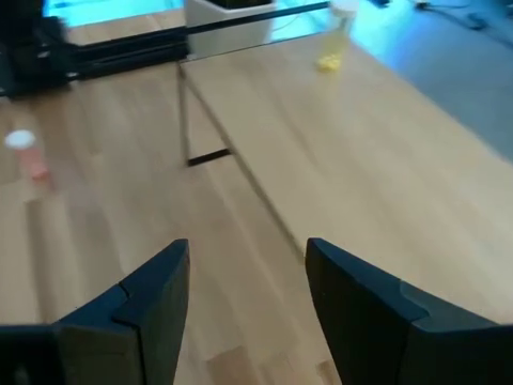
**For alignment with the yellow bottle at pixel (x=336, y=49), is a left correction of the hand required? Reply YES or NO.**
NO

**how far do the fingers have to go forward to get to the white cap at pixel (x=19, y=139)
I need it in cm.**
29.7cm

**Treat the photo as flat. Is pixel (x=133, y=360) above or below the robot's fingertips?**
below

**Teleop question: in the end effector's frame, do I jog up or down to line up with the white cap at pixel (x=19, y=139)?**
down

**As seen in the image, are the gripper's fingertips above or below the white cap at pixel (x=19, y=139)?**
below

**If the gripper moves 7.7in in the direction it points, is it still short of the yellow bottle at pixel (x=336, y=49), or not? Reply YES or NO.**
YES

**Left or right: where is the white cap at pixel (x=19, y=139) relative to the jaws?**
left

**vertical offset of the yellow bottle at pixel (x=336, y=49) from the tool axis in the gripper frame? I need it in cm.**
up by 6.9cm

